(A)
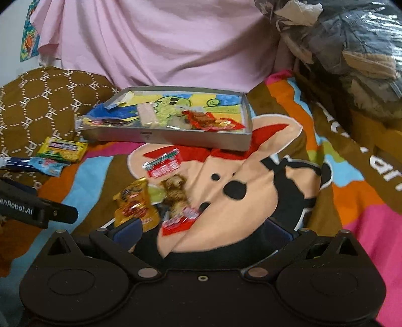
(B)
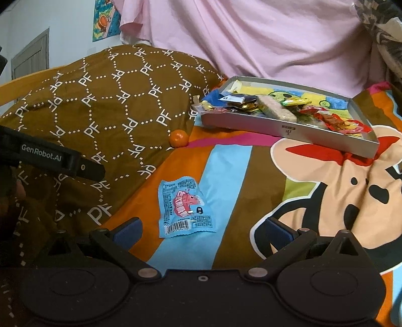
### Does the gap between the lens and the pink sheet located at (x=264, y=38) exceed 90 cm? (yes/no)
No.

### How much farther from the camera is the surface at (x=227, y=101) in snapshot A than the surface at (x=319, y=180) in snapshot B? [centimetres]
23.0 cm.

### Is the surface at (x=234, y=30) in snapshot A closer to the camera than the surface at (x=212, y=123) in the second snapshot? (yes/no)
No.

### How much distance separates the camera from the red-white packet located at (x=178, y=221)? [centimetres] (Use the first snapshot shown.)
23.9 cm.

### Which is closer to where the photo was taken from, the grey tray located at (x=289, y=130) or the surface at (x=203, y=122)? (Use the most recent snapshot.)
The grey tray located at (x=289, y=130).

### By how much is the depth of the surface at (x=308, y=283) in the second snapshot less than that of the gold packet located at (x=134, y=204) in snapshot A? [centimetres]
20.6 cm.

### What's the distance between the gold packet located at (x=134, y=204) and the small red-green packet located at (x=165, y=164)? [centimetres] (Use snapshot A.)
9.0 cm.

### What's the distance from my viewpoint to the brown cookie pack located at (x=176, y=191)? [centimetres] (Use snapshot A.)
26.9 cm.

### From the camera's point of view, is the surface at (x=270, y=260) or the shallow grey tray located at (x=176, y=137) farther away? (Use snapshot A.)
The shallow grey tray located at (x=176, y=137).

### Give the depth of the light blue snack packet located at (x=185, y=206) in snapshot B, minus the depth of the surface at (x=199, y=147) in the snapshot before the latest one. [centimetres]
-10.7 cm.

